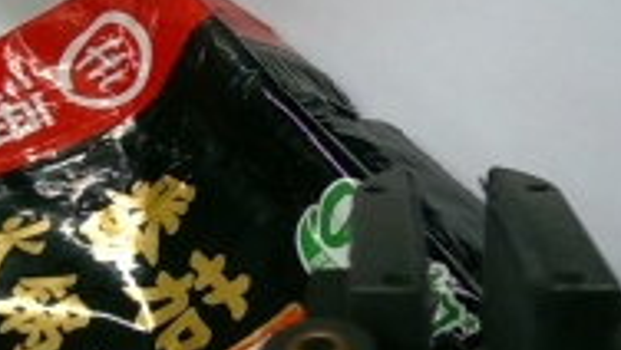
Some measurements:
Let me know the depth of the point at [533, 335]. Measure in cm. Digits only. 7.3
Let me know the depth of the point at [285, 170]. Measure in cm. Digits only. 14.4
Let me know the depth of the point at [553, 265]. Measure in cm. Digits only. 7.5
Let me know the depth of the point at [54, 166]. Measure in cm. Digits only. 16.6
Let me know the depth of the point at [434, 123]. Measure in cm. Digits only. 18.4
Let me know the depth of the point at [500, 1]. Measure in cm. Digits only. 20.3
